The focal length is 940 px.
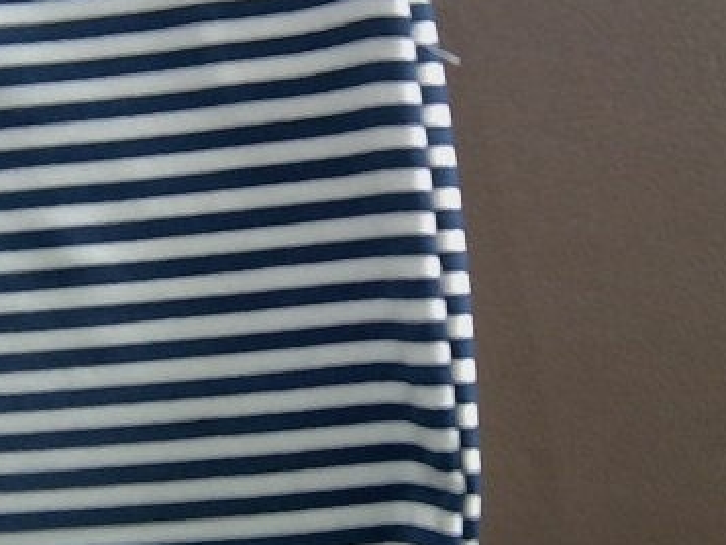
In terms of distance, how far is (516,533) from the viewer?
15.2cm

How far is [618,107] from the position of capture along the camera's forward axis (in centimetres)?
15.1

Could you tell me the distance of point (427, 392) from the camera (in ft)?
0.486

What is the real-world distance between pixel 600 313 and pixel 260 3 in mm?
73

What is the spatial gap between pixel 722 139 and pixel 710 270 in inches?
0.81

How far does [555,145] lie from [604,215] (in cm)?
1.3

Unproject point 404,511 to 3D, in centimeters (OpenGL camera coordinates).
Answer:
(0.7, -3.8, -14.8)

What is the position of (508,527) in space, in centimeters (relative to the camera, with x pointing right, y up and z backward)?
(2.3, -4.1, -15.1)

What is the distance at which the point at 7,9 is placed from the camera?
6.02 inches

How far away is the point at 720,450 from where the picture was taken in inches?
6.00

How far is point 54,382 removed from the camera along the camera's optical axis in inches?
5.96

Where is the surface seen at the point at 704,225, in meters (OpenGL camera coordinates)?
(0.054, 0.007, -0.152)

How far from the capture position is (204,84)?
152 millimetres

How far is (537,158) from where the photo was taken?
0.151 metres

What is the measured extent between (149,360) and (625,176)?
0.267 ft

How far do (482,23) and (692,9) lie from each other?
0.033 metres

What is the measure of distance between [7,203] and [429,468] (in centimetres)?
8.1

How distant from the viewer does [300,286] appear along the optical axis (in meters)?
0.150
